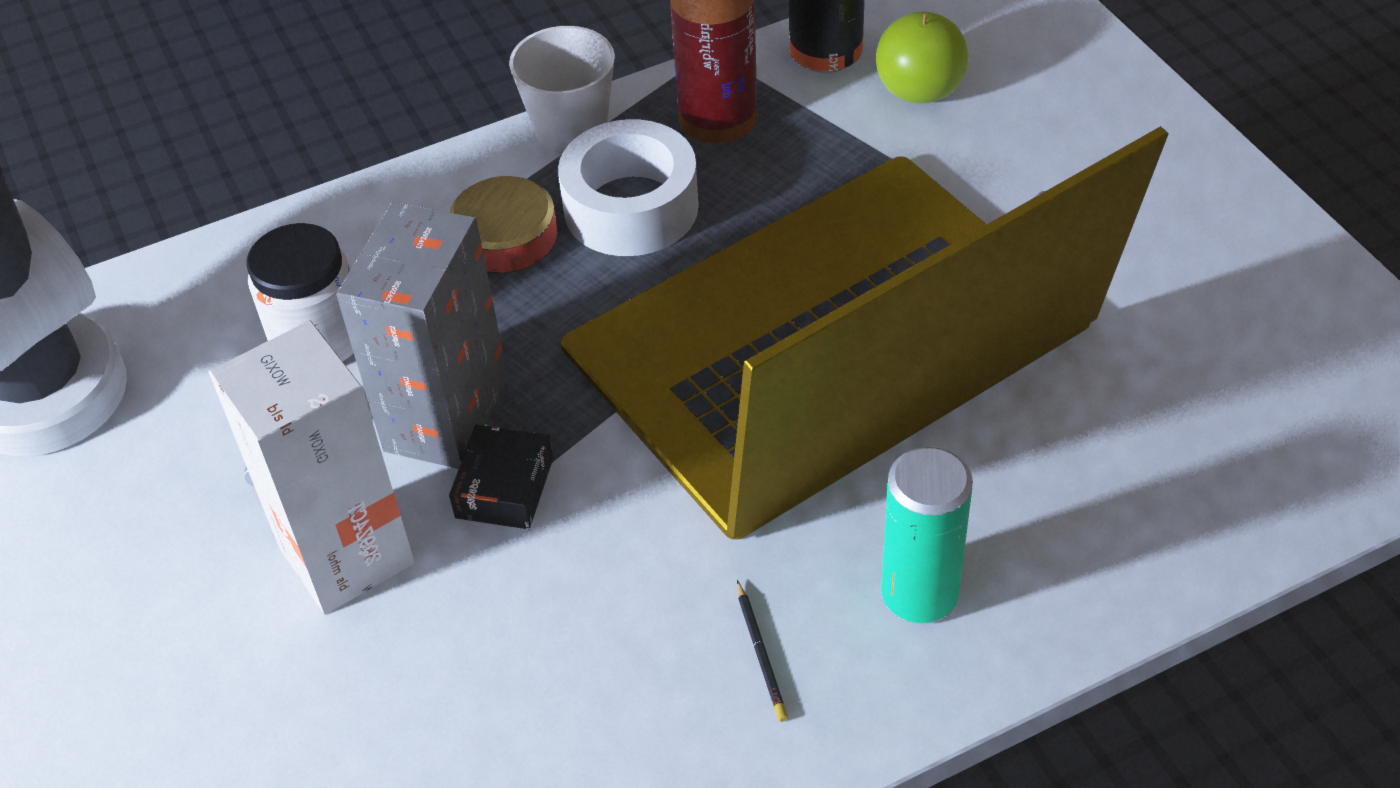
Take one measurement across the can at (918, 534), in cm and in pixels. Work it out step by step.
Physical size ≈ 5.1 cm
Edge pixels: (885, 532), (965, 538)
Size in pixels = √((965 − 885)² + (538 − 532)²) = 80 px
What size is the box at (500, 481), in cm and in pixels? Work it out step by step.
Physical size ≈ 7.1 cm
Edge pixels: (494, 523), (508, 429)
Size in pixels = √((508 − 494)² + (523 − 429)²) = 95 px
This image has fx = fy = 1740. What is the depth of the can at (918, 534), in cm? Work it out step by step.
Distance = focal length × physical size ÷ size in pixels = 1740 × 5.1 ÷ 80 = 110.9 cm
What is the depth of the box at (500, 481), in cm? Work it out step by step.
Distance = focal length × physical size ÷ size in pixels = 1740 × 7.1 ÷ 95 = 130.0 cm
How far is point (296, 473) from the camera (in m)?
1.10
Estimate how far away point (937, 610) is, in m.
1.17
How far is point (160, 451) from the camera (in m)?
1.31
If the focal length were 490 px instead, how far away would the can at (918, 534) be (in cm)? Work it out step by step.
Distance = focal length × physical size ÷ size in pixels = 490 × 5.1 ÷ 80 = 31.2 cm
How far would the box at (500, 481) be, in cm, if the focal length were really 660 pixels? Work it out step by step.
Distance = focal length × physical size ÷ size in pixels = 660 × 7.1 ÷ 95 = 49.3 cm
